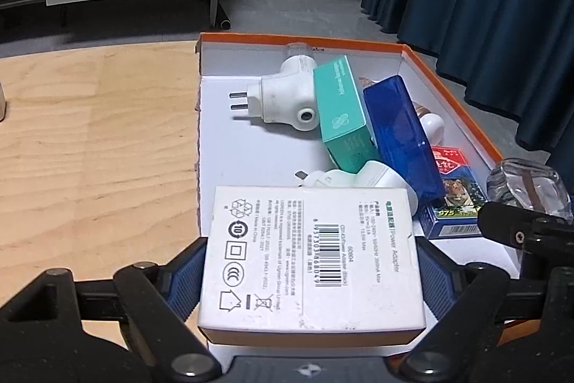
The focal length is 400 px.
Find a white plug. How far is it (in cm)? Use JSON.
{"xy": [282, 98], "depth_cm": 32.4}
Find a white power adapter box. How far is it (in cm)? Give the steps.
Position in the image: (303, 268)
Opposite edges: (204, 266), (417, 269)
Span in the image = sqrt((417 - 204)^2 + (269 - 266)^2) = 213 px
Actual span: about 7.2 cm
Depth = focal length * actual span / span in the image = 400 * 7.2 / 213 = 13.5 cm
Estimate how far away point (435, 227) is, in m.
0.272
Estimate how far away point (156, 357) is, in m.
0.062
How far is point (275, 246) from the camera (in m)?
0.135
